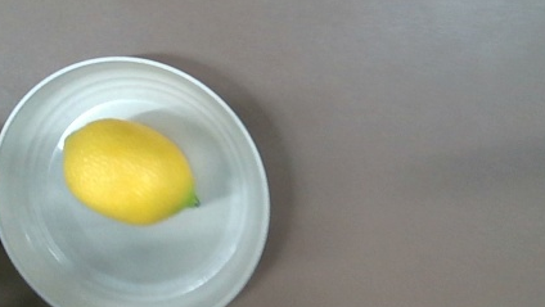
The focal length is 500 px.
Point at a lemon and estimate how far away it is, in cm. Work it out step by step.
Location: (129, 172)
Opposite edges: (71, 189), (182, 152)
Size in pixels = √((182 - 71)² + (189 - 152)²) = 117 px
True size ≈ 7.2 cm
Depth = focal length · true size / size in pixels = 500 · 7.2 / 117 = 30.8 cm
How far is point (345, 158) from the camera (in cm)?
34.9
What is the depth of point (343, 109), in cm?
34.3
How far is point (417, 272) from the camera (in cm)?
35.7
